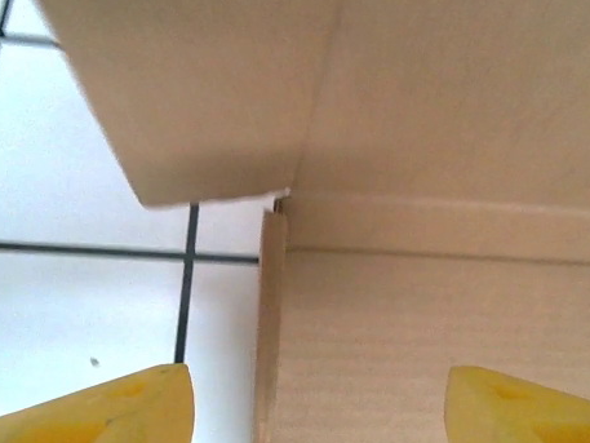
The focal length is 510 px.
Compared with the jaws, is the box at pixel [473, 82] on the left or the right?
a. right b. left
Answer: a. right
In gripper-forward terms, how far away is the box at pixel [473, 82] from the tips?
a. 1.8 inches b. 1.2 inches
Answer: a. 1.8 inches
